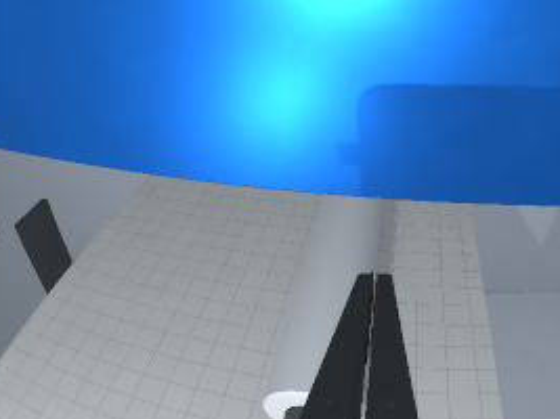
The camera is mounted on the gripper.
**Which sits further from the lens, the point at (349, 65) or the point at (510, 3)?
[A] the point at (510, 3)
[B] the point at (349, 65)**
B

**The point at (433, 116) is how far from the camera?
[A] 33.3 cm
[B] 21.4 cm**
B

**In three-dimensional space, how far apart are the point at (510, 3) and the point at (349, 65)?
[A] 14.1 cm
[B] 5.3 cm
[C] 8.6 cm**
C

**The point at (512, 89) closer than the point at (240, 323)?
[A] No
[B] Yes**
B

